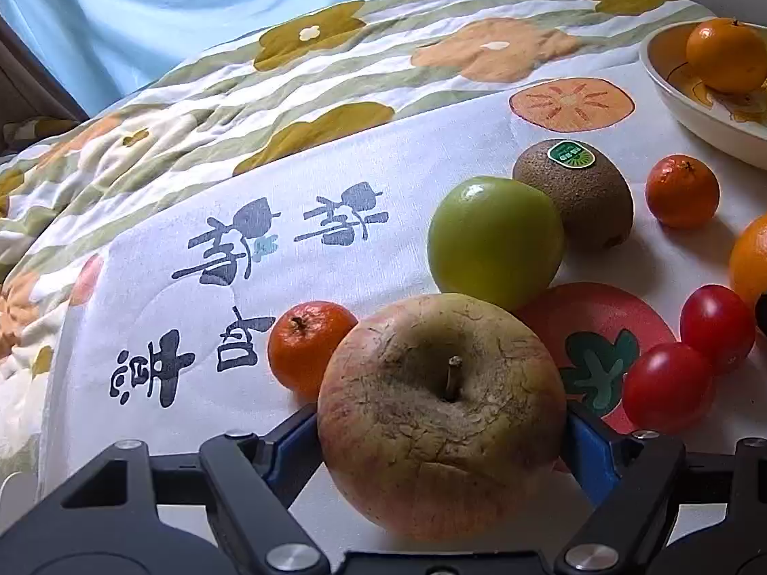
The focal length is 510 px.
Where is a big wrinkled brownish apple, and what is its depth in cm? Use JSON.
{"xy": [442, 401], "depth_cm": 12.2}
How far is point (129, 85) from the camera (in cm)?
125.1
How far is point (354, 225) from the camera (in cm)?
26.4
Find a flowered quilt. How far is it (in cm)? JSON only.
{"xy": [8, 235], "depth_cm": 69.0}
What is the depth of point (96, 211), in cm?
72.6
